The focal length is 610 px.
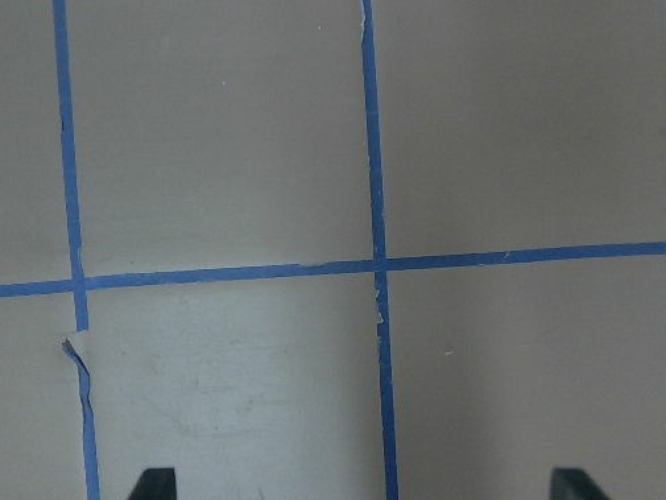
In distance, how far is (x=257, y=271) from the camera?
1.591ft

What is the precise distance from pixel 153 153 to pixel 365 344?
22.7cm

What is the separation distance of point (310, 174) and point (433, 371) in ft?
0.609

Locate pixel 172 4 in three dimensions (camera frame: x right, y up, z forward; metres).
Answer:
(-0.126, 0.192, 0.475)

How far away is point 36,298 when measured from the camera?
479mm

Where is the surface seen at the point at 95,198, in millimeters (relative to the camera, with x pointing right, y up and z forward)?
(-188, 41, 478)

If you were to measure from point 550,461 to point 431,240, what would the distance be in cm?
20.4

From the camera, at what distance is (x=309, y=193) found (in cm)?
48.4

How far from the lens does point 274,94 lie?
480 millimetres

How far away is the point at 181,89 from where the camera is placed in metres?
0.478

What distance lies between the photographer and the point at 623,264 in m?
0.495

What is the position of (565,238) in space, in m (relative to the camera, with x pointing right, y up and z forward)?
(0.185, 0.009, 0.493)

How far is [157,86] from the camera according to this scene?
477 millimetres

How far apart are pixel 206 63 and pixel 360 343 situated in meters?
0.253

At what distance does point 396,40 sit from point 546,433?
33.7cm

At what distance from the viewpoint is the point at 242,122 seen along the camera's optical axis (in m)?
0.480

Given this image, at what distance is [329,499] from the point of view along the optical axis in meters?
0.493

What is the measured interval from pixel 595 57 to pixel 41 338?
49.3 centimetres
